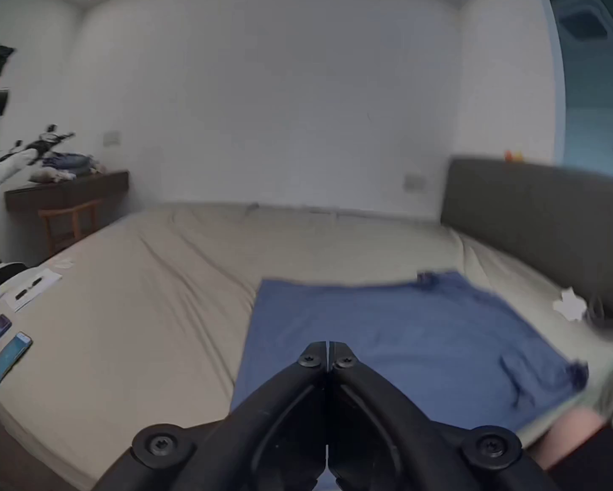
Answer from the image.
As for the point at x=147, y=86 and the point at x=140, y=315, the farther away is the point at x=147, y=86.
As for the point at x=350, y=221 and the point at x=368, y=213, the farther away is the point at x=368, y=213.
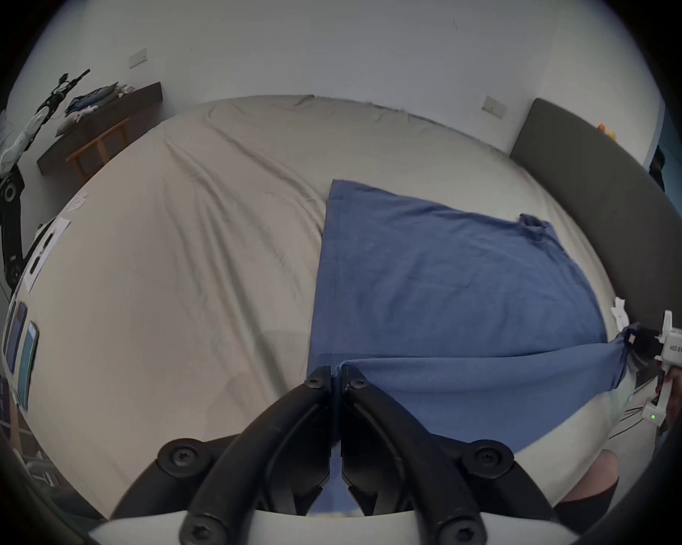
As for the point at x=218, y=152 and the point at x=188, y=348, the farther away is the point at x=218, y=152.
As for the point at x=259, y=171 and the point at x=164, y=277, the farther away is the point at x=259, y=171.
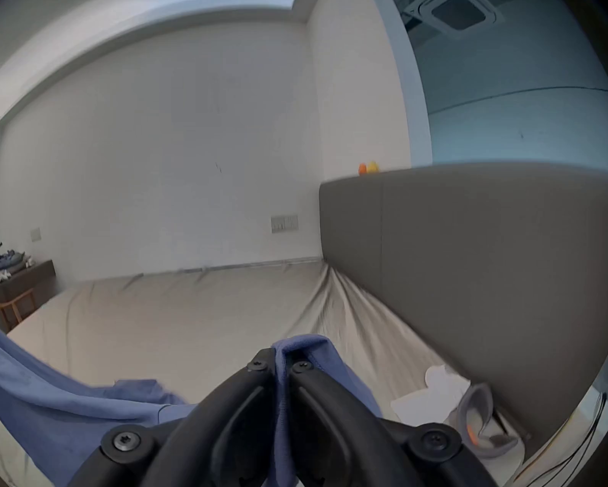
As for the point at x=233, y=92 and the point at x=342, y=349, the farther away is the point at x=233, y=92.
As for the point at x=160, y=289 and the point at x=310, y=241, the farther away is the point at x=310, y=241.
